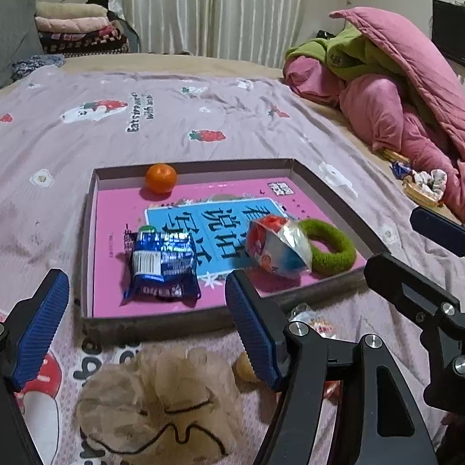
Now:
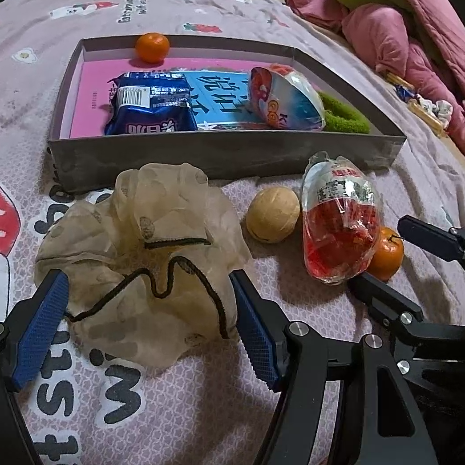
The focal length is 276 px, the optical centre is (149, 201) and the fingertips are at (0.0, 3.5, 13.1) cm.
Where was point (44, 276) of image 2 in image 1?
[85, 414]
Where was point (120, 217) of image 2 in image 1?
[144, 382]
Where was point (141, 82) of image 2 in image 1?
[153, 245]
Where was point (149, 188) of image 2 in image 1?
[166, 367]
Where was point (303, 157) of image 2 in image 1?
[289, 304]
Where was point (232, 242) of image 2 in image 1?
[226, 388]
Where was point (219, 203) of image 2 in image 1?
[217, 367]
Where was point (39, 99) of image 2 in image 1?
[60, 240]
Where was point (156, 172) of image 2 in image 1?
[170, 352]
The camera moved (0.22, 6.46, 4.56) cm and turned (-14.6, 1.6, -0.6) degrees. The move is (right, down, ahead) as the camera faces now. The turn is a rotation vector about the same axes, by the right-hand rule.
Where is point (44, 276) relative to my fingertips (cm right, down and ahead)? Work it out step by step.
Match in image 1: (85, 414)
Lens distortion: too large to triangulate
Depth ≈ 11.2 cm
Right of the camera ≈ -4.7 cm
Down from the camera ≈ 3.3 cm
Offset = (right, down, depth) - fingertips = (-4.7, 3.3, 11.2) - (0.0, 3.5, 13.1) = (-4.7, -0.2, -1.9) cm
If I closed now, would that point be between the fingertips? maybe
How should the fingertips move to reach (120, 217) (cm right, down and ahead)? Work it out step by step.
Match in image 1: (144, 382)
Lens distortion: too large to triangulate
Depth ≈ 11.3 cm
Right of the camera = (x - centre x) · depth / focal length = (120 - 149) · 11.3 / 276 = -1.2 cm
Down from the camera = (y - centre y) · depth / focal length = (217 - 201) · 11.3 / 276 = 0.7 cm
Offset = (right, down, depth) - fingertips = (-1.2, 0.7, 11.3) - (0.0, 3.5, 13.1) = (-1.2, -2.8, -1.8) cm
If I closed now, would that point be between the fingertips? no
